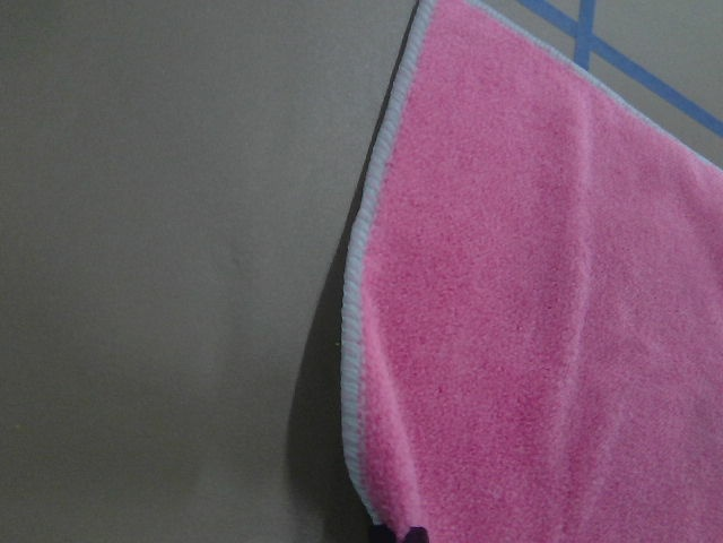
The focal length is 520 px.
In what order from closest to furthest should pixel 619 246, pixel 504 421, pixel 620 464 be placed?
1. pixel 504 421
2. pixel 620 464
3. pixel 619 246

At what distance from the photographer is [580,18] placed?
26.0 cm

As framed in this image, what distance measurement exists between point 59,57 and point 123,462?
0.392 ft

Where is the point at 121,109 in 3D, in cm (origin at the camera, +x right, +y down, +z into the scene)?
(-7.4, -5.0, 16.0)

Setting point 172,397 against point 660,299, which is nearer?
point 172,397

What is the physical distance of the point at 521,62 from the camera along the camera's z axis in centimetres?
23.3

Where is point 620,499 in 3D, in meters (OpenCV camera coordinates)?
(0.108, 0.094, 0.218)

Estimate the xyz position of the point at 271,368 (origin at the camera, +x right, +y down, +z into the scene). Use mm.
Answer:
(-29, 30, 168)

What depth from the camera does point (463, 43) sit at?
0.22 metres

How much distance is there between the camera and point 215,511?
0.506 ft

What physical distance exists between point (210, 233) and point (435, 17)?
0.433 ft

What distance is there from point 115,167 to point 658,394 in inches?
9.41

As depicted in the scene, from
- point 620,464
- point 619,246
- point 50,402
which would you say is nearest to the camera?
point 50,402

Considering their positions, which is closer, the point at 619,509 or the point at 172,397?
the point at 172,397

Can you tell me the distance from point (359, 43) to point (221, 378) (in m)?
0.13

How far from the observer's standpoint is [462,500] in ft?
0.61

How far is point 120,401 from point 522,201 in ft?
0.55

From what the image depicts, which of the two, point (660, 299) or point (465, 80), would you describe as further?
point (660, 299)

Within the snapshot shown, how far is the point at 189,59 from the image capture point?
17.2 centimetres

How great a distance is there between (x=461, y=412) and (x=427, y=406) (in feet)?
0.05

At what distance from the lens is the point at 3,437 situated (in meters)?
0.14

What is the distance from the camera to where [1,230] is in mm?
142

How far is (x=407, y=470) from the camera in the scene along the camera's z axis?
0.17 metres
